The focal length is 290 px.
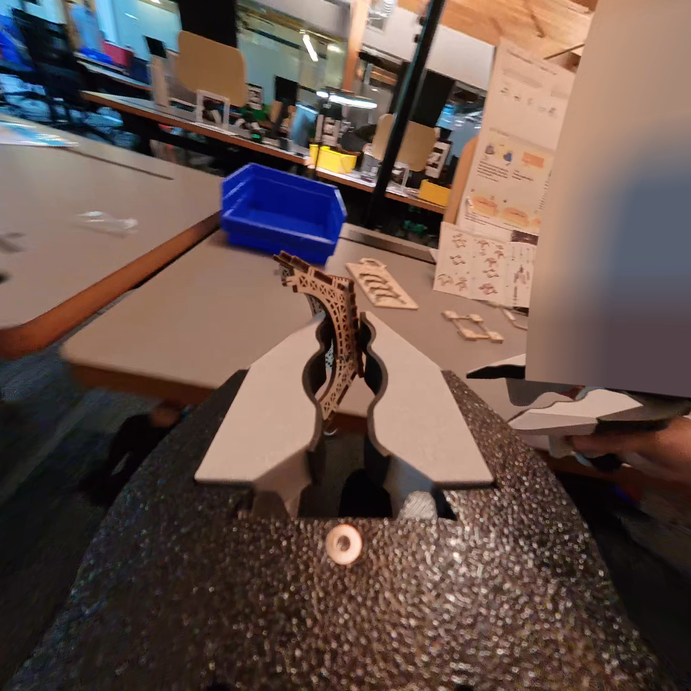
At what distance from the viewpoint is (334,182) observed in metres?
1.822

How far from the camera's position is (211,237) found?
538mm

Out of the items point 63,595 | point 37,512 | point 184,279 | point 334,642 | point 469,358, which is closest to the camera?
point 334,642

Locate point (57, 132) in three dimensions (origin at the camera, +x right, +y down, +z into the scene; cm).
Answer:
(-73.6, -54.4, 73.9)

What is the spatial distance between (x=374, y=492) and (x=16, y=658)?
0.855 meters

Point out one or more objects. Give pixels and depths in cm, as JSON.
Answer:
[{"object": "cut-out wooden sheet", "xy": [381, 286], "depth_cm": 56.2}]

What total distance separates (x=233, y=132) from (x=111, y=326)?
77.14 inches

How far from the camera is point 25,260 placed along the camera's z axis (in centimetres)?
30.8

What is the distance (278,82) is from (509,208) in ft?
12.854

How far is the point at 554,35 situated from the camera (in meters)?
4.918

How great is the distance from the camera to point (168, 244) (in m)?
0.433

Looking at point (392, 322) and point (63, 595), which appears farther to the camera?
point (63, 595)

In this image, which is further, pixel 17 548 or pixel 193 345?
pixel 17 548

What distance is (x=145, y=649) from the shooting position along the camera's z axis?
0.129ft

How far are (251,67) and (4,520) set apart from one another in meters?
6.738

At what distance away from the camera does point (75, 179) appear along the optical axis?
0.527 m

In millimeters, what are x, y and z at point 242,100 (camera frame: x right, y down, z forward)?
(-581, -1378, 1629)

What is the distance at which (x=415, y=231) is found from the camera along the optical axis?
2.963 m
